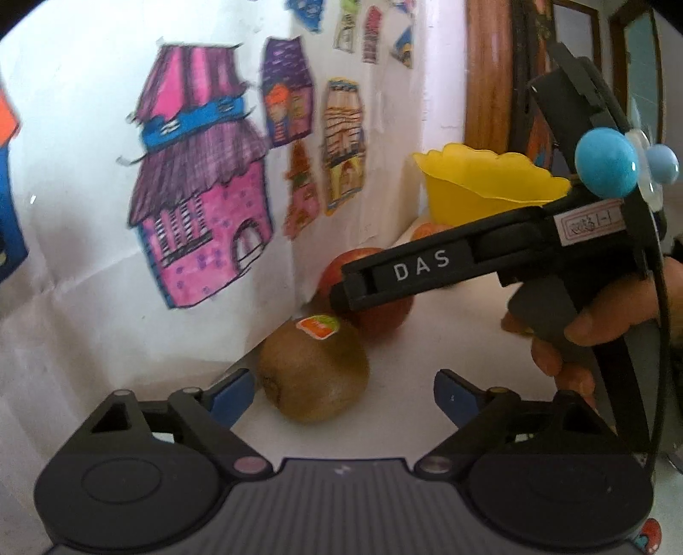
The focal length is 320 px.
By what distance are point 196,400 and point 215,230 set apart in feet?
0.248

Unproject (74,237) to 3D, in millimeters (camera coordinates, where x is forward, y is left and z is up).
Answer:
(72, 85, 19)

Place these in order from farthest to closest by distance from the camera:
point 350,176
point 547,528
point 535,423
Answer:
point 350,176
point 535,423
point 547,528

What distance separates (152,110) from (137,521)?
0.121m

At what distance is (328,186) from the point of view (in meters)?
0.215

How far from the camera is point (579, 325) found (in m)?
0.106

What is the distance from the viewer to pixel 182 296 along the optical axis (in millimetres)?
119

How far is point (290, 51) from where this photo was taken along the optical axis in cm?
13.4

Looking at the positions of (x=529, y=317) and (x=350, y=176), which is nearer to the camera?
(x=529, y=317)

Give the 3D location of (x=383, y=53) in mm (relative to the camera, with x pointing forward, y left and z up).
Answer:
(245, -39, 243)

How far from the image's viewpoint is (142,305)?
10.1 centimetres

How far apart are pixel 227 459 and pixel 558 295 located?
0.466ft

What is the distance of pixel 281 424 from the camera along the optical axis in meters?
0.164

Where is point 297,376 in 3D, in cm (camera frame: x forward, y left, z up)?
(14.8, 2.2, -3.8)

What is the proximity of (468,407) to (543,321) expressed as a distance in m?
0.065

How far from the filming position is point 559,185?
340mm

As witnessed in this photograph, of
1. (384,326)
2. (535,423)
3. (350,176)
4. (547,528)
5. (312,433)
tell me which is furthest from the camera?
(350,176)

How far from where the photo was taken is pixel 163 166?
0.317ft

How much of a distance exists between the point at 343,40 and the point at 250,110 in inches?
4.92

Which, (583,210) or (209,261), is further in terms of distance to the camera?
(209,261)

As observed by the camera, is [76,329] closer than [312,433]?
Yes

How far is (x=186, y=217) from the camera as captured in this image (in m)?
0.113

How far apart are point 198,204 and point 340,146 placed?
5.45 inches
